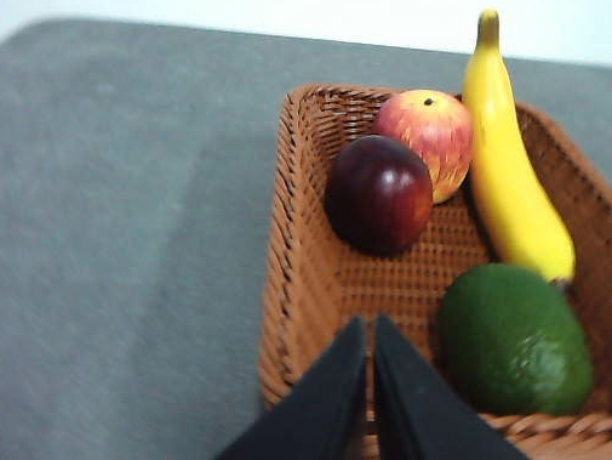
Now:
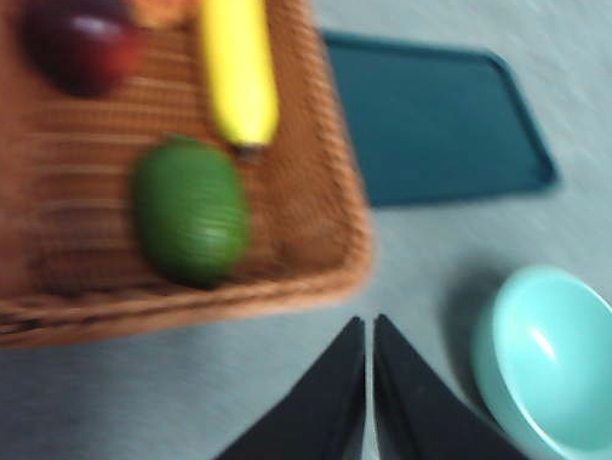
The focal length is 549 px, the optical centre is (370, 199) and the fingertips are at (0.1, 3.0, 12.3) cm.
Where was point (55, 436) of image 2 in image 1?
out of view
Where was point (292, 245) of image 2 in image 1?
out of view
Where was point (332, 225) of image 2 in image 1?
out of view
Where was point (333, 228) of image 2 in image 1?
out of view
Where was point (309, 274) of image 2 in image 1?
out of view
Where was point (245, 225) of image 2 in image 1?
[584, 352]
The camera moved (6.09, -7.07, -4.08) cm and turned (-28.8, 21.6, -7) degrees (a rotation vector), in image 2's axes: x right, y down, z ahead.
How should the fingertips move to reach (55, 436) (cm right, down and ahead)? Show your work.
Same point in image 1: out of view, so can't triangulate
Depth ≈ 25.1 cm
Right of the camera ≈ -14.3 cm
Down from the camera ≈ 10.7 cm
From the fingertips = (right, down, depth) - fingertips = (-14.3, 10.7, 25.1) - (0.1, 3.0, 12.3) = (-14.4, 7.7, 12.8) cm
Would the fingertips close on that exact spot? no
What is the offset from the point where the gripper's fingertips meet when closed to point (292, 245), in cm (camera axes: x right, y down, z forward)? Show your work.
Same point in image 1: out of view, so can't triangulate
Depth ≈ 33.1 cm
Right of the camera = (x - centre x) · depth / focal length = (292 - 370) · 33.1 / 549 = -4.7 cm
Down from the camera = (y - centre y) · depth / focal length = (245 - 199) · 33.1 / 549 = 2.8 cm
From the fingertips = (right, down, depth) - fingertips = (-4.7, 2.8, 33.1) - (0.1, 3.0, 12.3) = (-4.8, -0.2, 20.8) cm
Would the fingertips close on that exact spot? no
